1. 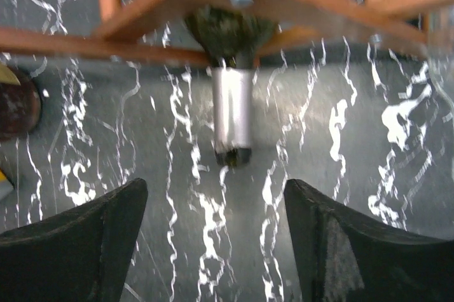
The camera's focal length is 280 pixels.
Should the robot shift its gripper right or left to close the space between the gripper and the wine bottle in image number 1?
left
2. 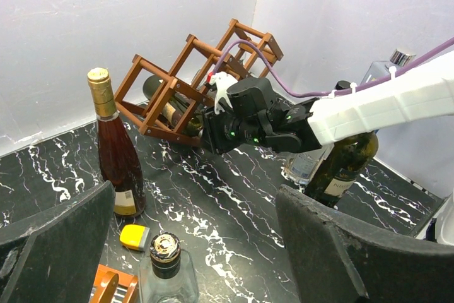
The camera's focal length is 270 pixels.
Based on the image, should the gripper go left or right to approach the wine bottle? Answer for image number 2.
right
